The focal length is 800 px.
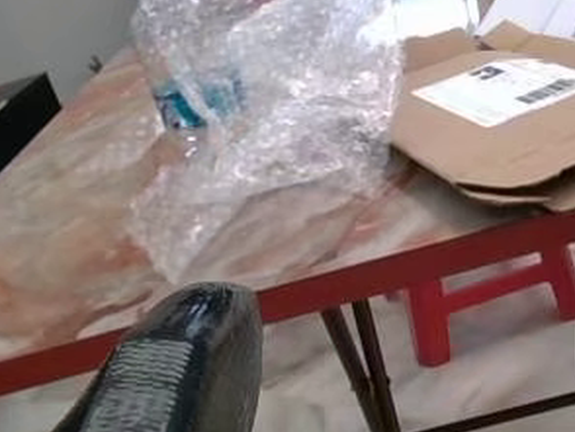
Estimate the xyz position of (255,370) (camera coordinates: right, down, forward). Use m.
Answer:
(-0.004, 0.020, 0.101)

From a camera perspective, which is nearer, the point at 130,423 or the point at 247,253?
the point at 130,423

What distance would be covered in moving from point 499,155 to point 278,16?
0.537 feet

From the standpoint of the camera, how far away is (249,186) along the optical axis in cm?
41.0

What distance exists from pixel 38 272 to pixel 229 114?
137 millimetres

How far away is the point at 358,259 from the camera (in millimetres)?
346

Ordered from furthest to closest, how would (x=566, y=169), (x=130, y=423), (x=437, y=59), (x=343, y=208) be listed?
(x=437, y=59)
(x=343, y=208)
(x=566, y=169)
(x=130, y=423)

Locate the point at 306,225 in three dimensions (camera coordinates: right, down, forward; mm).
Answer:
(9, 5, 389)

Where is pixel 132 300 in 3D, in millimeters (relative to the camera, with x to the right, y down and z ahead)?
(-72, 40, 379)

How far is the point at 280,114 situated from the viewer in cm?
43.1

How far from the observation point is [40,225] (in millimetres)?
520

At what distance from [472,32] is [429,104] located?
22.5cm

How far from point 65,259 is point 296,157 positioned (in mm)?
144

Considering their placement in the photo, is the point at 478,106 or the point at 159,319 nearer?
the point at 159,319

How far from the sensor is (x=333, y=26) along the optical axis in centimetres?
46.3

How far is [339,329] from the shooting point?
82.4cm

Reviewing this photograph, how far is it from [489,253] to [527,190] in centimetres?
3.2

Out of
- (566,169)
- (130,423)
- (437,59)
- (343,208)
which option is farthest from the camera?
(437,59)

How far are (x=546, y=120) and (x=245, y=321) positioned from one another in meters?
0.328

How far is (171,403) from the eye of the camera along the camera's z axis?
0.217 ft

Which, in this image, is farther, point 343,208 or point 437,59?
point 437,59

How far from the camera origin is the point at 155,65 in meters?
0.435

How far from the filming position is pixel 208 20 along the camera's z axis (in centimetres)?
44.2
